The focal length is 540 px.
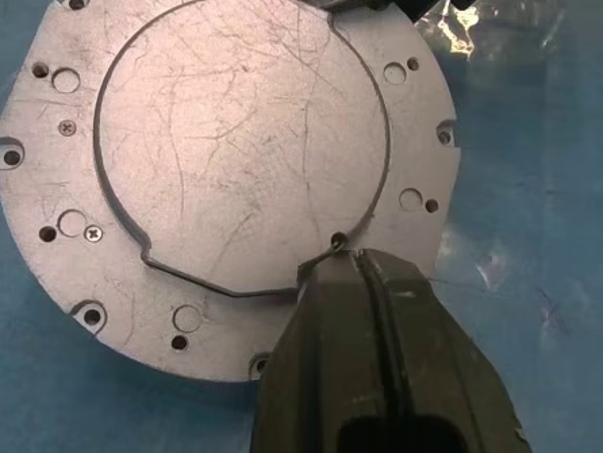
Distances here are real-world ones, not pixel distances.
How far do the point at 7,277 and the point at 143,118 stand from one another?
2.64 inches

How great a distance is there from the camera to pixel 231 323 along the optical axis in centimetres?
10.0

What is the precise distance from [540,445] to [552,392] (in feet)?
0.041

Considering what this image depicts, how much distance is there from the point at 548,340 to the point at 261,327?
71 millimetres

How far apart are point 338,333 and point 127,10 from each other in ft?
0.262

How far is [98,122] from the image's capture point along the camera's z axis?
0.099 metres

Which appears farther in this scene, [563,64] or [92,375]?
[563,64]

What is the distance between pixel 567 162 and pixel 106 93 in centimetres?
12.7

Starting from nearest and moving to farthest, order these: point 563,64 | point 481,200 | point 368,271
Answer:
1. point 368,271
2. point 481,200
3. point 563,64

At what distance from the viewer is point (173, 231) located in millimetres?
97

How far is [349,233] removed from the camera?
10.4cm

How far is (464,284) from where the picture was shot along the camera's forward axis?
134 millimetres

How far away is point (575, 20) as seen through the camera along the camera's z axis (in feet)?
0.627

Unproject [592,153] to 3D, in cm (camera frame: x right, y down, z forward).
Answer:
(8.6, -2.2, 15.7)

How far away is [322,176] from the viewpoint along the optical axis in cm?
10.4

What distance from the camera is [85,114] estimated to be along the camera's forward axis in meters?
0.102

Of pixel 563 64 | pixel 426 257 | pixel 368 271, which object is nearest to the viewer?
pixel 368 271

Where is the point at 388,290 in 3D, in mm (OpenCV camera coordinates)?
(13, 9, 78)

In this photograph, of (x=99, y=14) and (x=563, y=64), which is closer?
(x=99, y=14)

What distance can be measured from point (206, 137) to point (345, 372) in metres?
0.056

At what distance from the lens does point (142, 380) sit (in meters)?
0.121

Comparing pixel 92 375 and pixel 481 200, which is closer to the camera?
pixel 92 375

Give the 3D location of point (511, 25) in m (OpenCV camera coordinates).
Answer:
(0.076, -0.073, 0.192)
